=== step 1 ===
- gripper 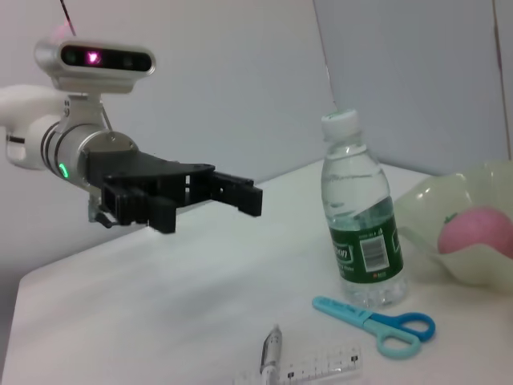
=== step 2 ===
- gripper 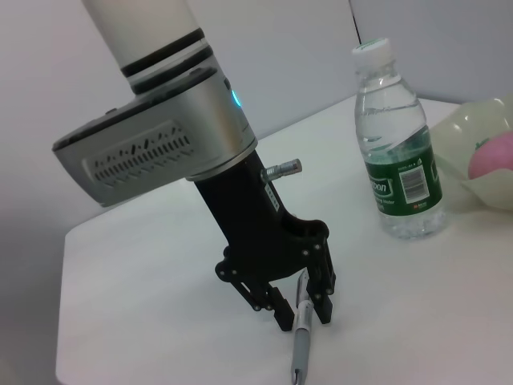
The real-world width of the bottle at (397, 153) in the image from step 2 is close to 0.06 metres.
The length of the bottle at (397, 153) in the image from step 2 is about 0.18 metres.
